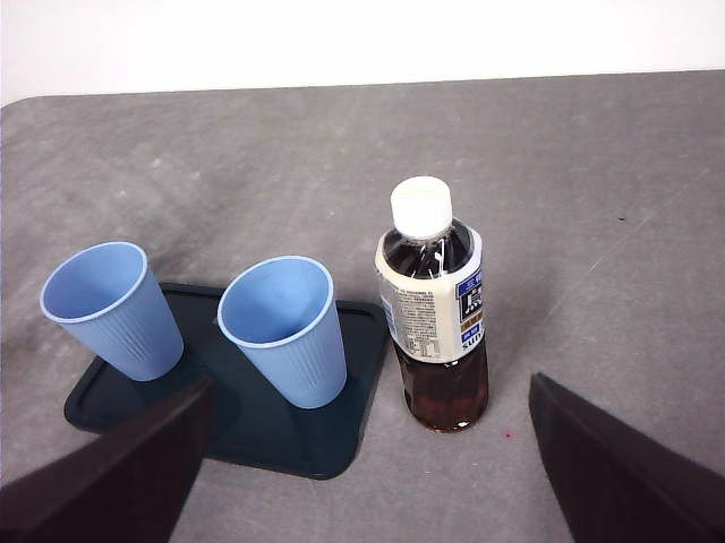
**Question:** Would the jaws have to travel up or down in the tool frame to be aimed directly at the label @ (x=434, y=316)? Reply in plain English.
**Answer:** For pointing at the label @ (x=434, y=316), the required vertical shift in the gripper's own frame is down.

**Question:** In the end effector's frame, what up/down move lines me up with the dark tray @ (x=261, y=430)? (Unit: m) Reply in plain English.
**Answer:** The up/down move of the end effector in its own frame that lines it up with the dark tray @ (x=261, y=430) is 0.193 m down.

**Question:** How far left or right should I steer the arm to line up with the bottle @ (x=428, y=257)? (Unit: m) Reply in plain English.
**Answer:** Measured left/right from the fingertips, the bottle @ (x=428, y=257) sits 0.029 m right.

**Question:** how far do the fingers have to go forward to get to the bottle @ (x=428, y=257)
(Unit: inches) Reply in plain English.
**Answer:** The fingertips would draw level with the bottle @ (x=428, y=257) after a forward move of 5.7 in.

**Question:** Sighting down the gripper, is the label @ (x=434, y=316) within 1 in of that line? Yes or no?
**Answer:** no

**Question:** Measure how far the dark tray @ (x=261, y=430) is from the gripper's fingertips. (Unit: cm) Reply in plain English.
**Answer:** The distance separating the dark tray @ (x=261, y=430) from the fingertips is 31.0 cm.

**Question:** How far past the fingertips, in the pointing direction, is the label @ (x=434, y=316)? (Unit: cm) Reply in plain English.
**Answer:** Along the tool axis, the label @ (x=434, y=316) sits beyond the tool tip by 14.9 cm.

